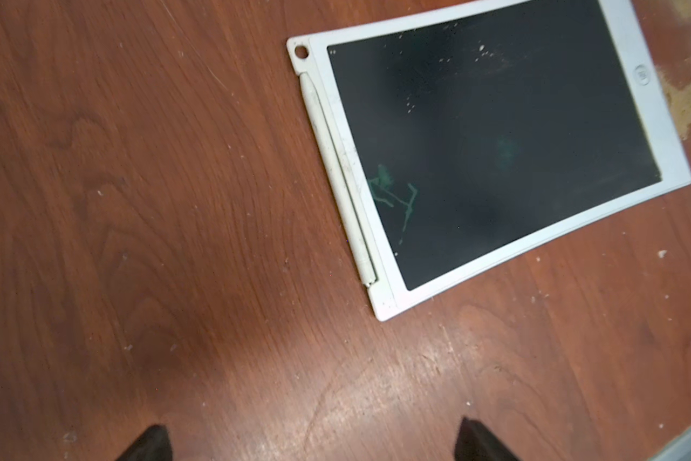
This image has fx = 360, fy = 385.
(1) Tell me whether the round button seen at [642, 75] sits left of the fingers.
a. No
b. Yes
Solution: a
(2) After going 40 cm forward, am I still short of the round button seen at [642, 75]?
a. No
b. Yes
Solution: a
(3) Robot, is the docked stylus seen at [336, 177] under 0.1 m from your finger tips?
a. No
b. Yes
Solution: a
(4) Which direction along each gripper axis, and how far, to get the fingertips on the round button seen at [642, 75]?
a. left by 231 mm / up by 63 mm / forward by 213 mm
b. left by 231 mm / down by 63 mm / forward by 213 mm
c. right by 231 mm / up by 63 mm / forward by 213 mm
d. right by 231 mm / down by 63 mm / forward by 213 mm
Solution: c
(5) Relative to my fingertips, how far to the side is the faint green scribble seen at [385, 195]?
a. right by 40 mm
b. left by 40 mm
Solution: a
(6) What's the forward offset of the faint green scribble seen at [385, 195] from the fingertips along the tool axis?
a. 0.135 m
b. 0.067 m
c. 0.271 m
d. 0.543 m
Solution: a
